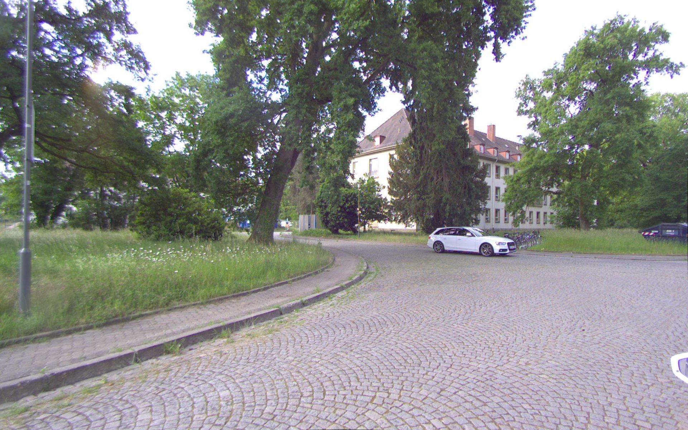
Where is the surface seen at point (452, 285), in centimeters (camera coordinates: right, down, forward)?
(262, 160, 871)

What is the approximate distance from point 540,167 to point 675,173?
1836cm

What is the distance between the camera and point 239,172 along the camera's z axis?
18.1m

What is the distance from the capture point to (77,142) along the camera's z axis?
20.3 metres

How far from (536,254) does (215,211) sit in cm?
1727

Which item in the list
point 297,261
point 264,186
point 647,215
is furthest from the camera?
point 647,215

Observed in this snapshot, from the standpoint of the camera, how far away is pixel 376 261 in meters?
14.5

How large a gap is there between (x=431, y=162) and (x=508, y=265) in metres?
19.7

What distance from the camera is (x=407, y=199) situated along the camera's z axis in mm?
34040

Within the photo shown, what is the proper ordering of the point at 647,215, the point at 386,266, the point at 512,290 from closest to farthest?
the point at 512,290 → the point at 386,266 → the point at 647,215

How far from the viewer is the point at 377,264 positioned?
1334 cm

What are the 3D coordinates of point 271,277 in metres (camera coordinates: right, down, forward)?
(-1.87, 1.43, 8.83)

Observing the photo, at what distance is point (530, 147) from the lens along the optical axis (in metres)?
39.3

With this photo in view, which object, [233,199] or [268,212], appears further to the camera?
[233,199]

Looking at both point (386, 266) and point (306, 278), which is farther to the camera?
point (386, 266)

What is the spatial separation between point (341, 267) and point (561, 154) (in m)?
34.7

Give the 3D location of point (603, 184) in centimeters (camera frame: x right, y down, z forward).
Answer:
(2854, -360, 3914)

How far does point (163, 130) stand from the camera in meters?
40.4

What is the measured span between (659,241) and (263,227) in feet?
74.6

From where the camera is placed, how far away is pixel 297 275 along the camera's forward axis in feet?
31.7

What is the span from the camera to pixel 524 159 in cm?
4030

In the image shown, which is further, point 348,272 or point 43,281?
point 348,272

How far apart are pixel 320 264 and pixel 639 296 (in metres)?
8.38
